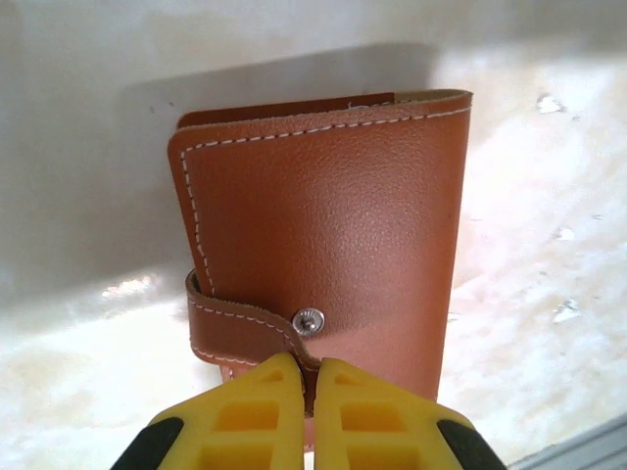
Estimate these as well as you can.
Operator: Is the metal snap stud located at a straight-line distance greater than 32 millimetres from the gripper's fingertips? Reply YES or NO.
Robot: NO
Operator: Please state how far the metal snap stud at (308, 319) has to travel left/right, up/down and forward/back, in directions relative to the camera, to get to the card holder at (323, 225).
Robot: right by 4 millimetres / up by 24 millimetres / back by 9 millimetres
